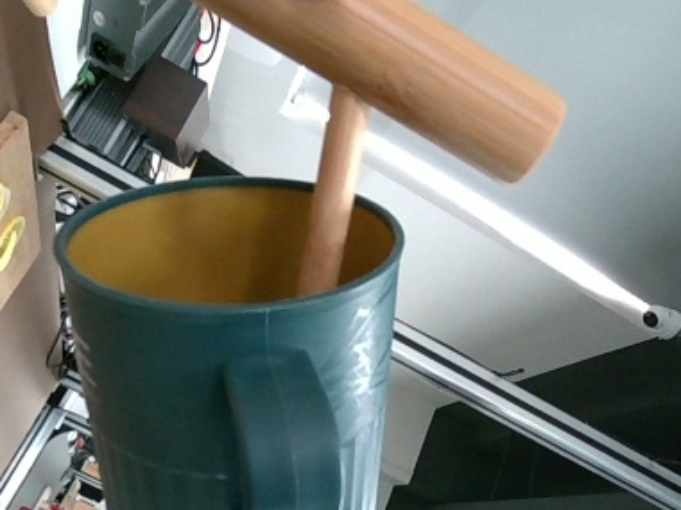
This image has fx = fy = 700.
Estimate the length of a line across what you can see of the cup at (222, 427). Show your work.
Physical size ≈ 6.7 cm
Opposite edges: (91, 414), (381, 443)
Apparent size = √((381 - 91)² + (443 - 414)²) = 291 px
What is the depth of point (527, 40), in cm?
270.7
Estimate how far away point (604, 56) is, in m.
2.66
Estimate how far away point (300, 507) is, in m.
0.12
